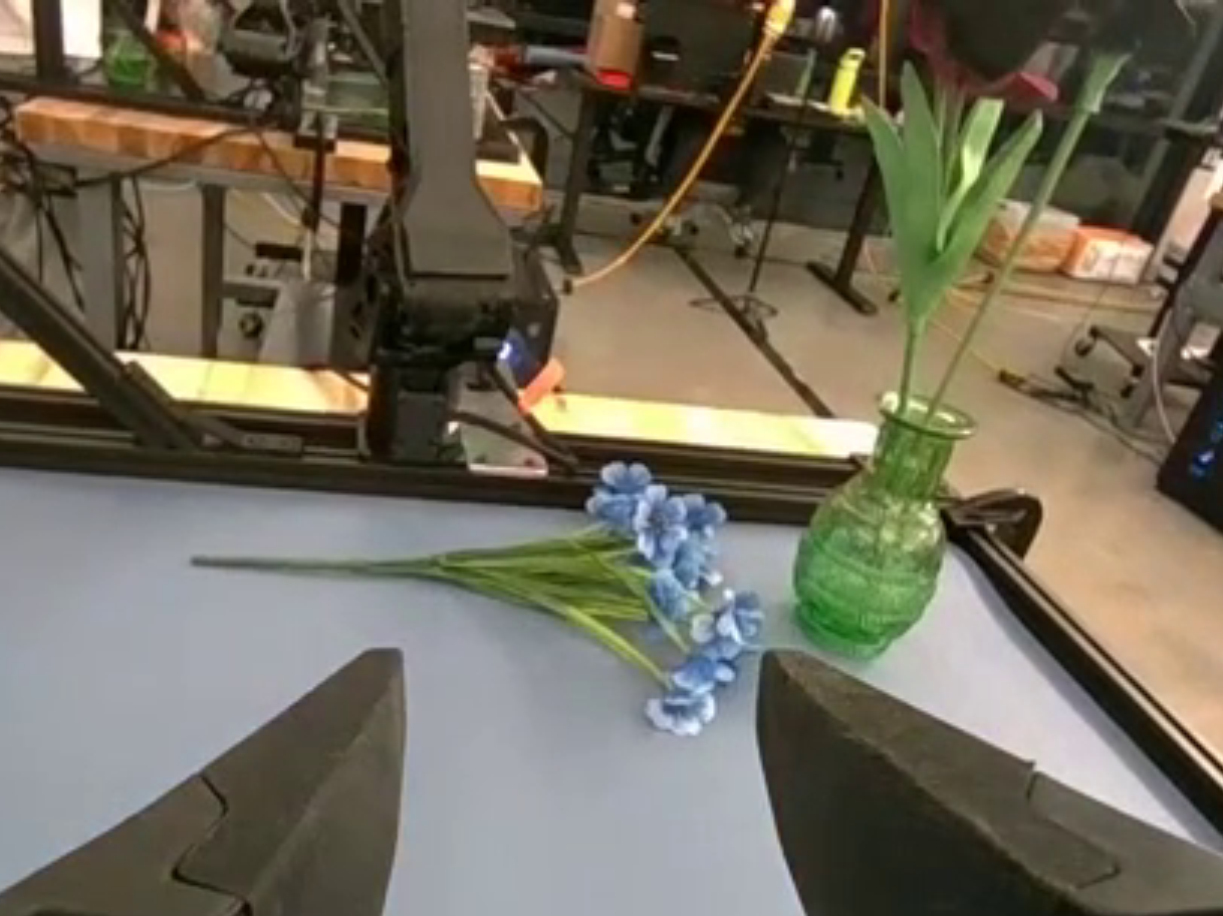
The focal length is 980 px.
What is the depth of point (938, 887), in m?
0.07
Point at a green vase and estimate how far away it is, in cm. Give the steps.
Position in the image: (869, 558)
Edges: (822, 509), (943, 543)
Apparent size = √((943 - 822)² + (543 - 509)²) = 126 px
Real size ≈ 6.2 cm
Depth = focal length × real size / apparent size = 980 × 6.2 / 126 = 48.2 cm
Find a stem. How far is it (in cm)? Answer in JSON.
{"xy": [1104, 64], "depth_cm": 33.1}
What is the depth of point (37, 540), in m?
0.50
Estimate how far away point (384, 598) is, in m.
0.50
